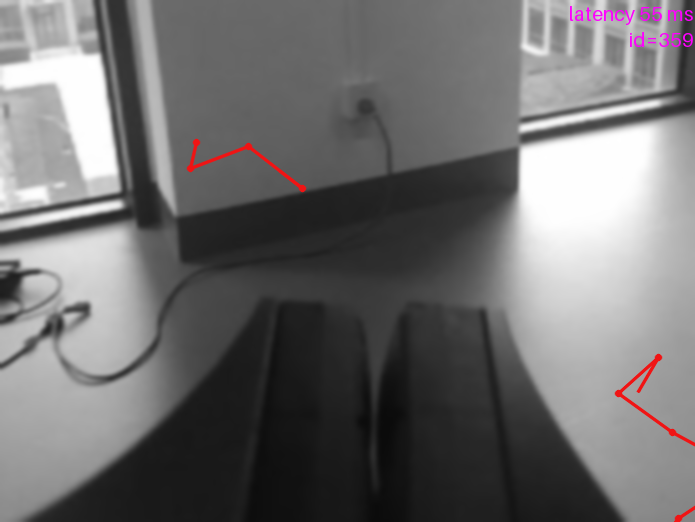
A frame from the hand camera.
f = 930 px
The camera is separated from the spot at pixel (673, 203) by 7.6ft.
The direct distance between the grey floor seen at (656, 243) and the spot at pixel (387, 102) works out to 2.3ft.
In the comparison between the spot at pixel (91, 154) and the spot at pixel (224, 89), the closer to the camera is the spot at pixel (224, 89).
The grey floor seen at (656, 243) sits 7.0ft from the camera.
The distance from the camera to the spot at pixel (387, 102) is 7.2ft.
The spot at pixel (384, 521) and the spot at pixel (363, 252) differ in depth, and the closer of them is the spot at pixel (384, 521).
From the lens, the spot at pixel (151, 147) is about 7.1ft away.
